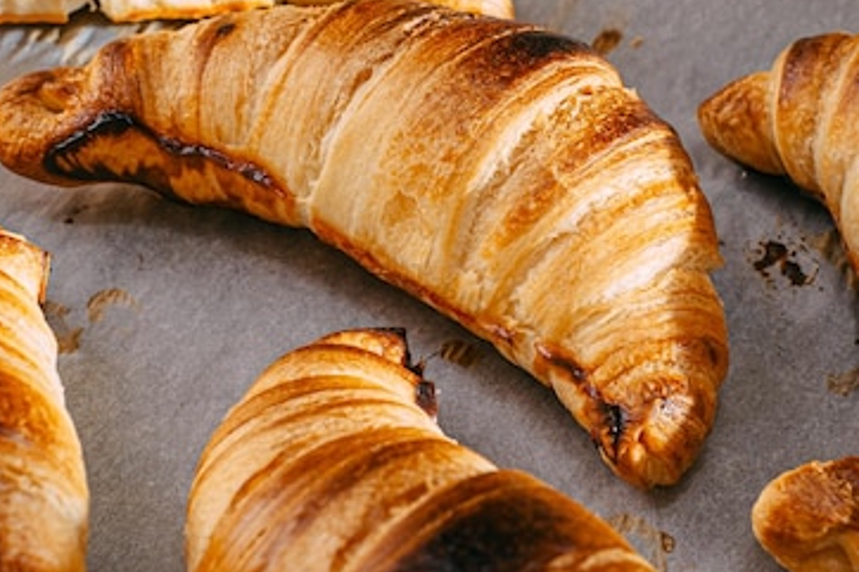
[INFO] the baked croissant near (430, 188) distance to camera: 51.8 cm
